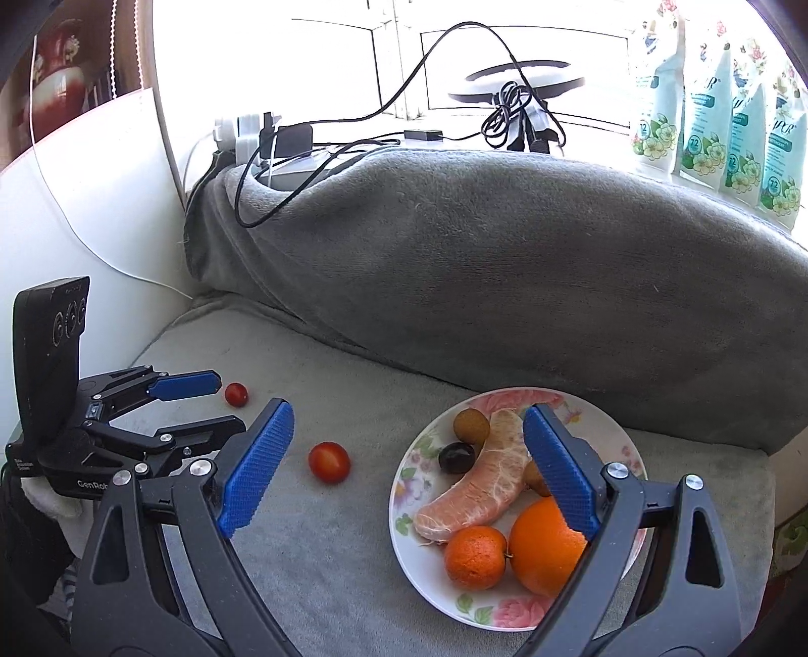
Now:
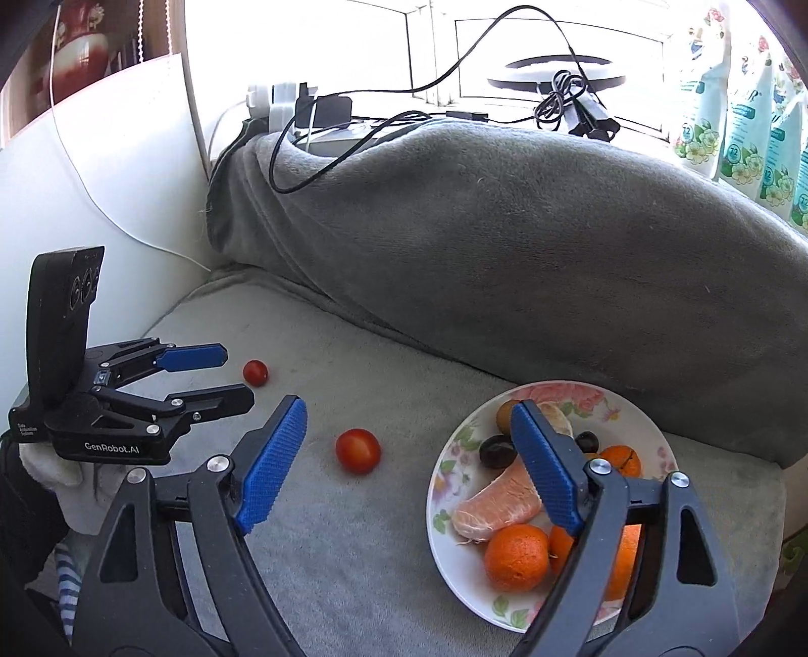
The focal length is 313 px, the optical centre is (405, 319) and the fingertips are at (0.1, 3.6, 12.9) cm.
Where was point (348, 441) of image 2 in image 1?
[318, 454]
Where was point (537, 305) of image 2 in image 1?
[486, 318]
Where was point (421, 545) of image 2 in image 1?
[389, 547]
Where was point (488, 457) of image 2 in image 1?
[447, 463]
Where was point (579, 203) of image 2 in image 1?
[513, 218]
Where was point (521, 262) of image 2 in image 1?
[464, 279]
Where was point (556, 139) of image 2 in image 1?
[490, 157]
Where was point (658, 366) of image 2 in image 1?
[615, 367]
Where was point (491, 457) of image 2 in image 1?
[449, 463]
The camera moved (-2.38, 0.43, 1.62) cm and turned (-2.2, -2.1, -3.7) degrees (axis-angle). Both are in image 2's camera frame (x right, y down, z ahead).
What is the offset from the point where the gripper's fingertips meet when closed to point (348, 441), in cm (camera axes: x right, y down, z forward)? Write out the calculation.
Match in image 1: (318, 454)
Lens distortion: too large to triangulate
Estimated depth ≈ 20.2 cm
Right of the camera ≈ -4.0 cm
Down from the camera ≈ 8.4 cm
Offset = (right, down, depth) − fingertips = (-4.0, 8.4, 20.2) − (0.1, 3.6, 12.9) = (-4.1, 4.8, 7.3) cm
Would closing now pinch that exact spot? no
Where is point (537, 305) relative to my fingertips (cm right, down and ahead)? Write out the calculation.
Match in image 1: (486, 318)
Lens distortion: too large to triangulate
Estimated depth ≈ 19.8 cm
Right of the camera ≈ 8.9 cm
Down from the camera ≈ -0.9 cm
Offset = (right, down, depth) − fingertips = (8.9, -0.9, 19.8) − (0.1, 3.6, 12.9) = (8.8, -4.5, 6.9) cm
Would closing now pinch that exact spot? no
